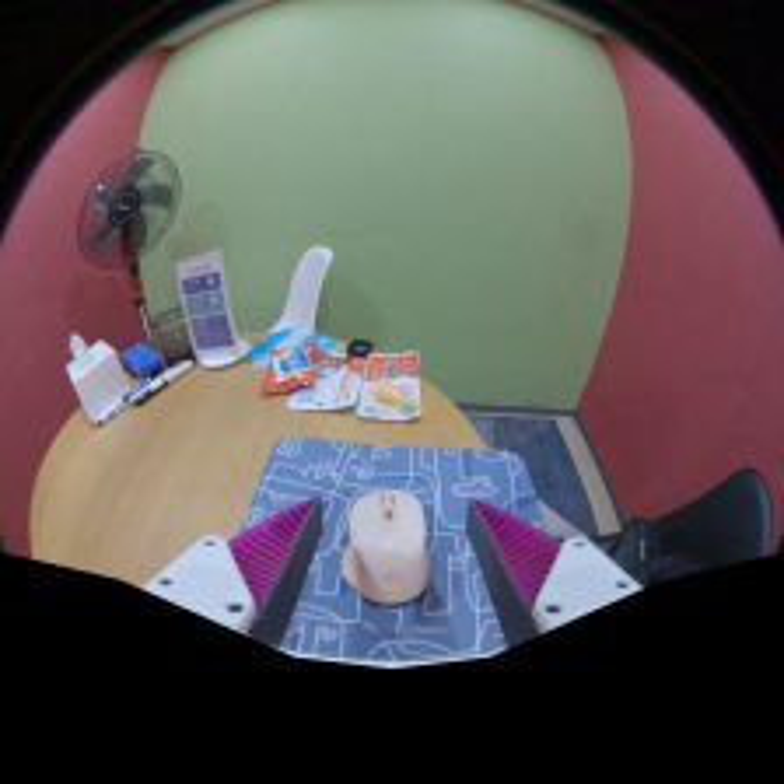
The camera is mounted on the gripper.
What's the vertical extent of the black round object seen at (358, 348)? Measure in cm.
1.9 cm
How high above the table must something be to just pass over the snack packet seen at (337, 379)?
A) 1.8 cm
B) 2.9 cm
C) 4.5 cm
A)
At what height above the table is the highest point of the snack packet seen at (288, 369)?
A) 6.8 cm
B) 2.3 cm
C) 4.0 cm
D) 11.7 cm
C)
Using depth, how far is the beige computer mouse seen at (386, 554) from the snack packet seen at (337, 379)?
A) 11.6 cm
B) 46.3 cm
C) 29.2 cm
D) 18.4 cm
C)
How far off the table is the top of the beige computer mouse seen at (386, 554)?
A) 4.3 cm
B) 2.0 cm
A)
